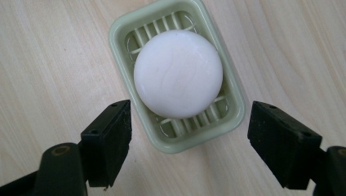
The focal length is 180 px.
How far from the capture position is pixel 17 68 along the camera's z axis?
0.586ft

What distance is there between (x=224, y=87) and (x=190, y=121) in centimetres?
4.3

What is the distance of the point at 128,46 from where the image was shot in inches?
6.20

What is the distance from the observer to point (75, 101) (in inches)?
7.05

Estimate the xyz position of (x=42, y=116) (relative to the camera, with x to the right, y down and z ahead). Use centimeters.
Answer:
(-13.2, 1.9, 18.0)

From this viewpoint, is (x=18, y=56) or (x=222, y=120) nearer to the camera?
(x=222, y=120)

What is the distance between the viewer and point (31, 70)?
17.8 centimetres

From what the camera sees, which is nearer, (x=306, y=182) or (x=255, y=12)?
(x=306, y=182)

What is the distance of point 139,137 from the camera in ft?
0.59

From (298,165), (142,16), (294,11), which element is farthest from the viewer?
(294,11)

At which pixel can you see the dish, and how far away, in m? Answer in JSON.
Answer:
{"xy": [234, 98], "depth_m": 0.145}

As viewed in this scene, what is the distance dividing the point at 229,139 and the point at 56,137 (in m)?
0.17

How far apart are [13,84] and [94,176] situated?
17.7 centimetres

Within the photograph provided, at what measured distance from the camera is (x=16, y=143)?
0.18m

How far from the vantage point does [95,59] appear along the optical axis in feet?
0.58

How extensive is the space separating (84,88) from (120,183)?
0.10 m

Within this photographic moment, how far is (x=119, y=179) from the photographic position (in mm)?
181

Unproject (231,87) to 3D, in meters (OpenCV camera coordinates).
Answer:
(0.048, -0.009, 0.145)
